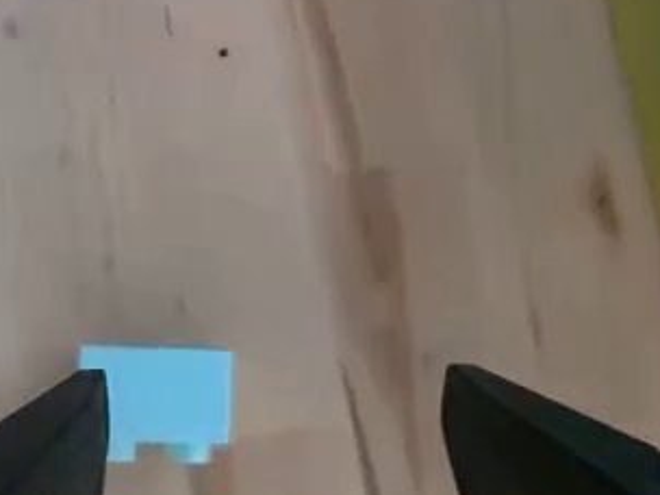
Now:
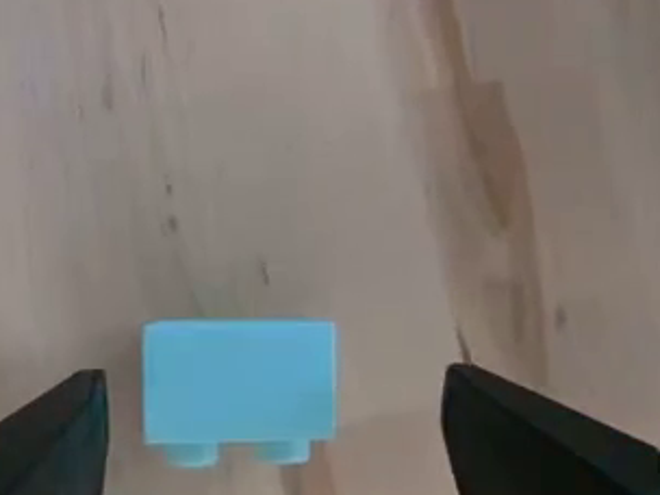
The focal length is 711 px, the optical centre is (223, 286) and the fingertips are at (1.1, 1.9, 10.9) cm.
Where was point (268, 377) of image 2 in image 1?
[179, 389]
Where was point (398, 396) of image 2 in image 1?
[292, 414]
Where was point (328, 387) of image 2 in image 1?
[225, 401]
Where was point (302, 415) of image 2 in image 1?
[205, 422]
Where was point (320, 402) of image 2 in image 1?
[218, 412]
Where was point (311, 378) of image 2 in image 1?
[213, 393]
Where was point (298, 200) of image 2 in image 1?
[214, 251]
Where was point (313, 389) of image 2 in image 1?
[215, 402]
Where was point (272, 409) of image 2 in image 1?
[183, 416]
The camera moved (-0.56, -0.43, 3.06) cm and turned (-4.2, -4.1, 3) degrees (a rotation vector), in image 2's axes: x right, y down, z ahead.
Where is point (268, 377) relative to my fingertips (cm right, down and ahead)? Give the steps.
Same point in image 1: (179, 389)
Lens distortion: small
Corrected for the turn = (179, 389) rotated by (4.2, 4.1, -3) degrees = (234, 337)
Parallax in y = 337 − 377 = -40 px
Pixels from centre = 337 − 286 = 51 px
Depth = (focal length × move down − pixels from centre × move ahead) ÷ parallax = (711 × (-0.43) − 51 × 3.06) ÷ (-40) = (-305.73 − 156.06) ÷ (-40) = -461.79 ÷ (-40) = 11.5 cm
Right of the camera = (x − centre x) × depth ÷ focal length = (268 − 223) × 11.5 ÷ 711 = 0.7 cm
Down from the camera = (y − centre y) × depth ÷ focal length = (377 − 286) × 11.5 ÷ 711 = 1.5 cm
Offset = (right, down, depth) − fingertips = (0.7, 1.5, 11.5) − (1.1, 1.9, 10.9) = (-0.4, -0.4, 0.6) cm
Between the fingers? maybe
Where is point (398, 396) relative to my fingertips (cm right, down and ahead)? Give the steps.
Same point in image 1: (292, 414)
Lens distortion: small
Corrected for the turn = (292, 414) rotated by (4.2, 4.1, -3) degrees = (348, 357)
Parallax in x = 348 − 398 = -50 px
Pixels from centre = 348 − 223 = 125 px
Depth = (focal length × move right − pixels from centre × move ahead) ÷ parallax = (711 × (-0.56) − 125 × 3.06) ÷ (-50) = (-398.16 − 382.5) ÷ (-50) = -780.66 ÷ (-50) = 15.6 cm
Right of the camera = (x − centre x) × depth ÷ focal length = (398 − 223) × 15.6 ÷ 711 = 3.8 cm
Down from the camera = (y − centre y) × depth ÷ focal length = (396 − 286) × 15.6 ÷ 711 = 2.4 cm
Offset = (right, down, depth) − fingertips = (3.8, 2.4, 15.6) − (1.1, 1.9, 10.9) = (2.7, 0.5, 4.7) cm
Between the fingers? no
